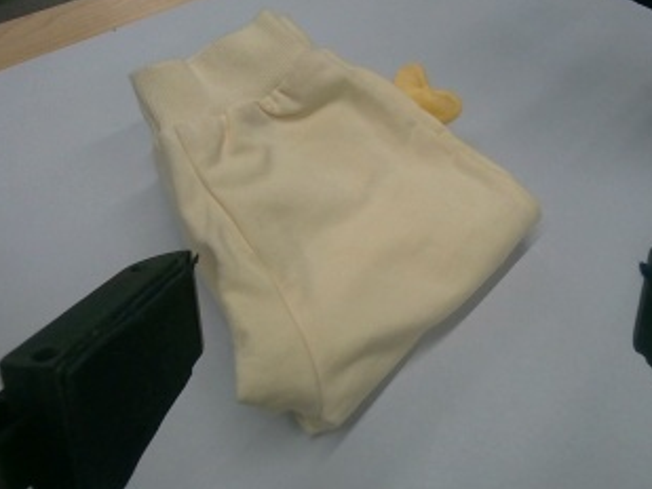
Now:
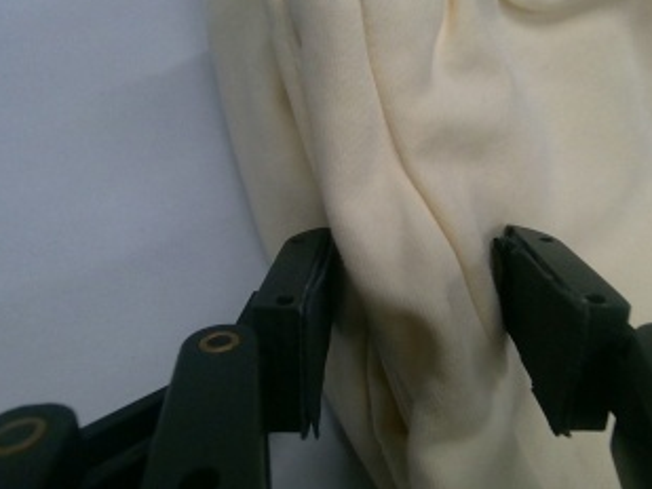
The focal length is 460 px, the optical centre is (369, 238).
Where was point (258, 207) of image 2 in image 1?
[183, 236]
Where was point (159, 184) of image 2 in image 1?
[139, 237]
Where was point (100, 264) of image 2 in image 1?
[114, 274]
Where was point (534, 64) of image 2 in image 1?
[295, 137]
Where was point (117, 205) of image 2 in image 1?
[121, 249]
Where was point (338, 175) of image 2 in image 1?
[182, 204]
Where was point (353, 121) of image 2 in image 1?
[183, 183]
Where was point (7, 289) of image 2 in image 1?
[78, 289]
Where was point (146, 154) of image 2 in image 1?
[133, 226]
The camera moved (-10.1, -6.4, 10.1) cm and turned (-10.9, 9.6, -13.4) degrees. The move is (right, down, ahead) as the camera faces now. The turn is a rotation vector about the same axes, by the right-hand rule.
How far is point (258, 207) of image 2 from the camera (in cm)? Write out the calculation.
Match in image 1: (183, 236)
Lens distortion: small
Corrected for the turn = (183, 236) rotated by (10.9, -9.6, 13.4) degrees = (96, 85)
Disparity in x = 96 - 258 = -162 px
Pixels from centre = 96 - 369 = -273 px
Depth = (focal length * move right - pixels from centre * move ahead) / disparity = (460 * (-10.1) - (-273) * 10.1) / (-162) = (-4646 - (-2757.3)) / (-162) = -1888.7 / (-162) = 11.7 cm
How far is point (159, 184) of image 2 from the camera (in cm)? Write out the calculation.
Match in image 1: (139, 237)
Lens distortion: small
Corrected for the turn = (139, 237) rotated by (10.9, -9.6, 13.4) degrees = (42, 72)
Disparity in x = 42 - 159 = -117 px
Pixels from centre = 42 - 369 = -327 px
Depth = (focal length * move right - pixels from centre * move ahead) / disparity = (460 * (-10.1) - (-327) * 10.1) / (-117) = (-4646 - (-3302.7)) / (-117) = -1343.3 / (-117) = 11.5 cm
